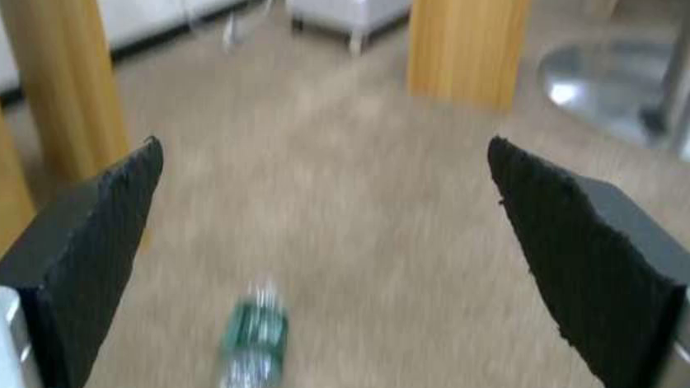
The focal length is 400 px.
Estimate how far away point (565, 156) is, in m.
0.722
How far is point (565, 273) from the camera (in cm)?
9.5
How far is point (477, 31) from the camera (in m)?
0.832
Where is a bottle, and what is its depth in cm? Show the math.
Location: (253, 344)
Opposite edges: (220, 346), (284, 353)
Apparent size = sqrt((284 - 220)^2 + (353 - 346)^2) = 64 px
Physical size: about 7.2 cm
Distance = focal length * physical size / apparent size = 400 * 7.2 / 64 = 45.0 cm
